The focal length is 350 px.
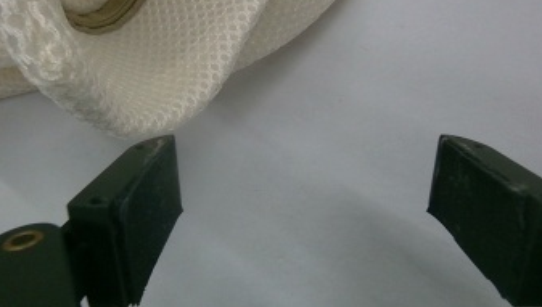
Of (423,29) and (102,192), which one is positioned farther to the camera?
(423,29)

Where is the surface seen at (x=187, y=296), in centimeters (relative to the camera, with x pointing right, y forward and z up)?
(-3.1, 13.1, -5.3)

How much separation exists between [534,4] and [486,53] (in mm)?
43

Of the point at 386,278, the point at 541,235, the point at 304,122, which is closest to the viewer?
the point at 541,235

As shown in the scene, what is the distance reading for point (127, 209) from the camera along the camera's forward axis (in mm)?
72

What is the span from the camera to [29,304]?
2.13 inches

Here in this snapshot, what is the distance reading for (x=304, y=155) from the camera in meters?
0.149

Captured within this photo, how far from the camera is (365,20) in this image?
180 millimetres

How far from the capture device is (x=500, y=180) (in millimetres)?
72

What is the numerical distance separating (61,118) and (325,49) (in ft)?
0.460

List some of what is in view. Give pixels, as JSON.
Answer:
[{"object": "mesh", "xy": [187, 40]}]

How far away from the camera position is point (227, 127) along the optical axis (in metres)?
0.163

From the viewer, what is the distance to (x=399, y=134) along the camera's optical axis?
0.480 feet

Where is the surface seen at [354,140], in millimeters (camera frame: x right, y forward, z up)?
(36, 149, 6)

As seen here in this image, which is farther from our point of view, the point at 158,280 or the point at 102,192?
the point at 158,280

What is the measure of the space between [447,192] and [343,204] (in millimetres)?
51

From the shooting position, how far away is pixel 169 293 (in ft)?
0.435

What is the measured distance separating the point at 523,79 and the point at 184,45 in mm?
146
